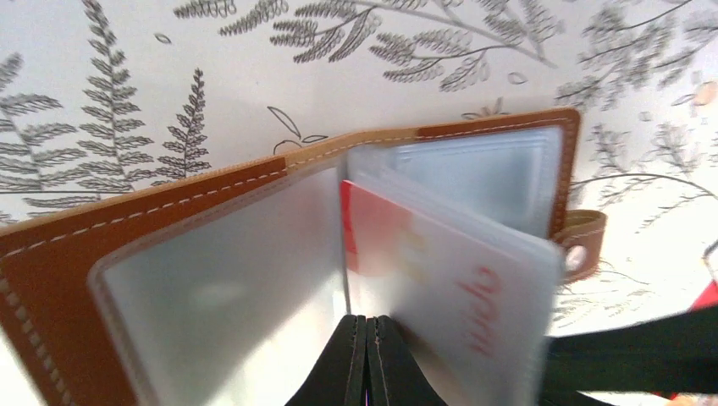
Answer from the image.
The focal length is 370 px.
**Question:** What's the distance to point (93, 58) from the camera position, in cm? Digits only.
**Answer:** 8.4

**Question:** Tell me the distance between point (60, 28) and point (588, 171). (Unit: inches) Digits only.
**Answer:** 6.5

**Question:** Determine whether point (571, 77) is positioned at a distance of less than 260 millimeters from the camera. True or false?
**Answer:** true

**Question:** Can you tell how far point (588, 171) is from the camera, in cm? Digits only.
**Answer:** 13.8

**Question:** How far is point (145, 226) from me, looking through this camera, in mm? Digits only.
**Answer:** 74

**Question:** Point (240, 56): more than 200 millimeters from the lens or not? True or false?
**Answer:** false

